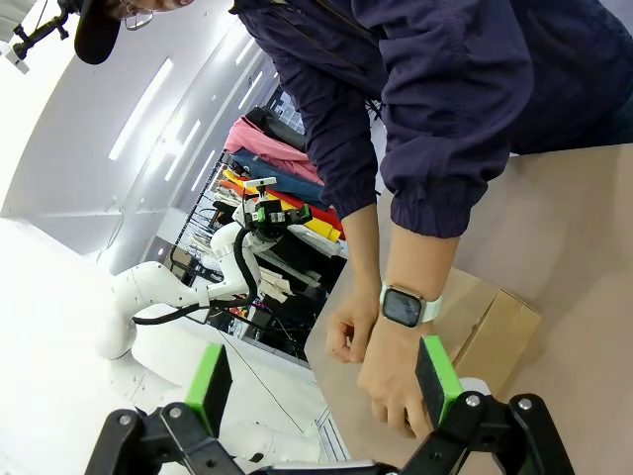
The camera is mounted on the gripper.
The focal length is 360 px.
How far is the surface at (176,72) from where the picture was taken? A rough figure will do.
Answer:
approximately 3.3 meters
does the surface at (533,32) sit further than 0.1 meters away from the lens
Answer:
yes
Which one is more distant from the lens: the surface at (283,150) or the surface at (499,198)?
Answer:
the surface at (283,150)
